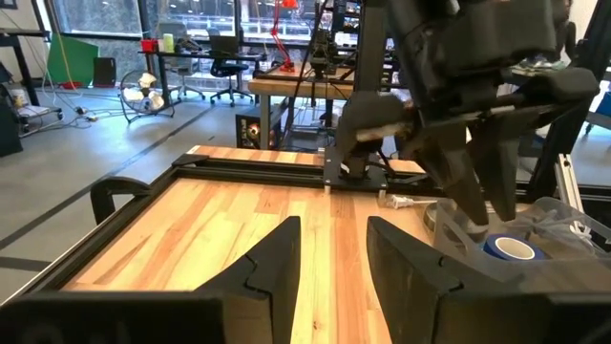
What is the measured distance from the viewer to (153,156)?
2.855m

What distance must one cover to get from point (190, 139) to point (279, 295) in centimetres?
351.0

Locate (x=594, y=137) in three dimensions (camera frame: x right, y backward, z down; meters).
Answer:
(3.510, -3.744, -0.463)

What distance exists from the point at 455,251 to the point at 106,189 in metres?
0.546

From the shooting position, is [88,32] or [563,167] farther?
[88,32]

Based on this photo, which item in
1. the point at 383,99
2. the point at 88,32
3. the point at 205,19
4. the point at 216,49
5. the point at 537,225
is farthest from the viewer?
the point at 88,32

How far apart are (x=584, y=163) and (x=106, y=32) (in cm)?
594.9

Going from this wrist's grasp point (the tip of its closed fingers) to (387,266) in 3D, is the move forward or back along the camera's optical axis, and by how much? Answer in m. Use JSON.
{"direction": "back", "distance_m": 0.023}

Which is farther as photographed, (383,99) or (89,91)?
(89,91)

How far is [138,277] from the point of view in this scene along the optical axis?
381 mm

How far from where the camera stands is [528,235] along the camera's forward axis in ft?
1.554

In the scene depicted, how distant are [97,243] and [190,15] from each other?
4.345 m

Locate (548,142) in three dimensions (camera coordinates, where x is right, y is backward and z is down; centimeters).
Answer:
(44.1, -55.9, -5.9)

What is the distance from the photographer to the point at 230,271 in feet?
0.216

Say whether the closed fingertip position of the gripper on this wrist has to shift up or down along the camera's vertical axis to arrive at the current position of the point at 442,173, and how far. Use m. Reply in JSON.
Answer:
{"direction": "up", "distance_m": 0.020}

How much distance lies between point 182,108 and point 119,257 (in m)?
4.457

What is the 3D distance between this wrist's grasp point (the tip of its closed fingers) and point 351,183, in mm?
503

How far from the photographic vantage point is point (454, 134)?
0.215m

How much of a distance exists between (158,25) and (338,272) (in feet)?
15.210

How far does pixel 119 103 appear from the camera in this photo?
413.8cm

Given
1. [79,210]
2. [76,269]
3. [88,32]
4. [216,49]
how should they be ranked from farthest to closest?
[88,32]
[216,49]
[79,210]
[76,269]

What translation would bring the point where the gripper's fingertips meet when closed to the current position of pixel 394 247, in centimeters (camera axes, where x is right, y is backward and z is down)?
(1.3, 2.9, 0.0)

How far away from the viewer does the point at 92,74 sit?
4060 millimetres

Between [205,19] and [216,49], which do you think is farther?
[205,19]

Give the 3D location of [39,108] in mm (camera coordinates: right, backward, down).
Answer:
(-3027, -3455, -752)

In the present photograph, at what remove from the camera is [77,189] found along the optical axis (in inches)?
88.71

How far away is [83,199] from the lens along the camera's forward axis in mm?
2133
